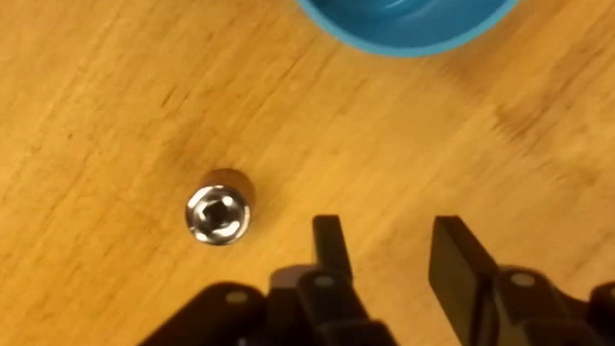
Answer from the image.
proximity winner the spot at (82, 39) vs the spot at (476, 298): spot at (476, 298)
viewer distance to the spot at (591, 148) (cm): 26.0
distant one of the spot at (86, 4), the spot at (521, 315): spot at (86, 4)
